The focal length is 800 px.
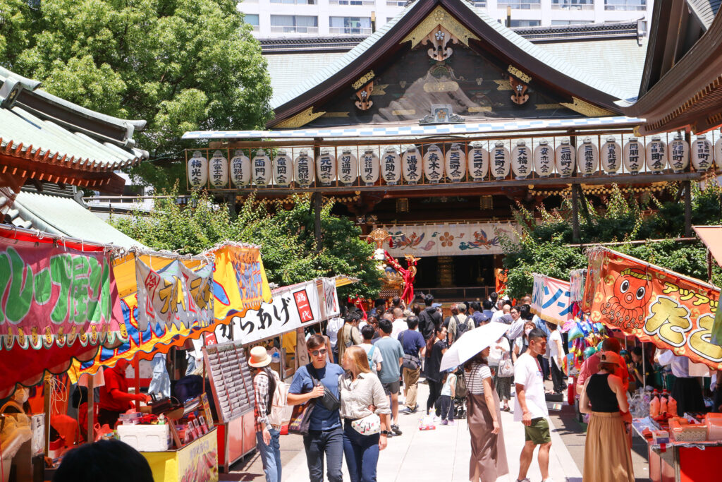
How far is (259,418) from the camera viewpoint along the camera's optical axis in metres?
7.95

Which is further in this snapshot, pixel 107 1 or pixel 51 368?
pixel 107 1

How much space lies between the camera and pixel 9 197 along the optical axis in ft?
27.1

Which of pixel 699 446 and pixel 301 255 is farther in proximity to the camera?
pixel 301 255

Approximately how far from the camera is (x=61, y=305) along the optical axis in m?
4.90

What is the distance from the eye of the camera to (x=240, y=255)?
9.34 m

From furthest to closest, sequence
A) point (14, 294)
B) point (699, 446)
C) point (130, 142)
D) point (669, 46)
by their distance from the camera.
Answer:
point (130, 142), point (669, 46), point (699, 446), point (14, 294)

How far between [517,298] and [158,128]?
1030 centimetres

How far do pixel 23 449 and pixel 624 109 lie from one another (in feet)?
25.1

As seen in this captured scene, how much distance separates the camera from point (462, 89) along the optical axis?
25.3 meters

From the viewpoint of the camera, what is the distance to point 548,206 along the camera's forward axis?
2689 centimetres

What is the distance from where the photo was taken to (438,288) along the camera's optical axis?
85.1ft

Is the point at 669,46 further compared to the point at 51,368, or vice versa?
the point at 669,46

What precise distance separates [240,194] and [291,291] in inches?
375

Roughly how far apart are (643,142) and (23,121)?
54.1 ft

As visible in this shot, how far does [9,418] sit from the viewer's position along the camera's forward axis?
6281 mm

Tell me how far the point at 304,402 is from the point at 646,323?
121 inches

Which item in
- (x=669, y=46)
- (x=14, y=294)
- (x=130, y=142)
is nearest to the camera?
(x=14, y=294)

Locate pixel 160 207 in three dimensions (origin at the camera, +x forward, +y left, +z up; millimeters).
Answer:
(17953, 4520, 763)

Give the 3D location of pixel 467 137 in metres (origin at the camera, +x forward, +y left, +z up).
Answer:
(22.06, -2.94, 2.87)

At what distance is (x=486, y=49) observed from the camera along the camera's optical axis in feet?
81.4

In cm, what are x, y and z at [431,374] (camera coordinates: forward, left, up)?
(1250, -110, -209)

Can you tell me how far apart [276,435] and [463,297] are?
17405 millimetres
